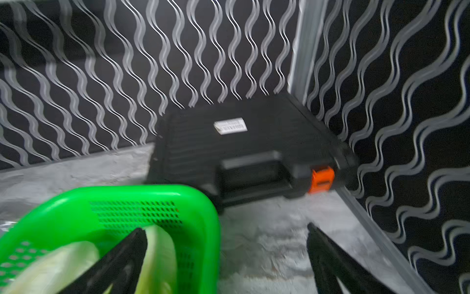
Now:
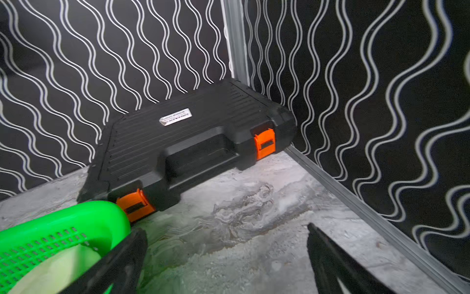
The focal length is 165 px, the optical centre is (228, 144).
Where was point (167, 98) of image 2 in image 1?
[220, 101]
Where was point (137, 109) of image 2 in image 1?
[192, 105]
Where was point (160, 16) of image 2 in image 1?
[235, 21]
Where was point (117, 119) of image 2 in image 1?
[174, 112]
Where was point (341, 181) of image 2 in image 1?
[395, 243]
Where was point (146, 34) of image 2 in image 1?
[217, 38]
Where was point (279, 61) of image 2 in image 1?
[353, 94]
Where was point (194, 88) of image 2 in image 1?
[248, 96]
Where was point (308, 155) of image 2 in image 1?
[359, 199]
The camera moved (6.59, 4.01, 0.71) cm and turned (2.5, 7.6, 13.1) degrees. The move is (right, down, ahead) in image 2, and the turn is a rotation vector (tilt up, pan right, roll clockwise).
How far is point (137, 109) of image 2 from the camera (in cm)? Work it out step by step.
In image 1: (192, 105)
Lens distortion: small
With the camera's turn undone = (192, 105) rotated by (-2.5, -7.6, -13.1) degrees = (161, 123)
Shift in x = 161 − 137 = 24 px
Pixels from centre = 161 − 228 = -67 px
Depth = (focal length × move right − pixels from centre × move ahead) / shift = (165 × 6.59 − (-67) × 0.71) / 24 = (1087.35 − (-47.57)) / 24 = 1134.92 / 24 = 47.3 cm
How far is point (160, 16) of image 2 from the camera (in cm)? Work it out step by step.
In image 1: (235, 21)
Lens distortion: small, but non-square pixels can throw off triangulation
Depth by eye ≈ 39.8 cm
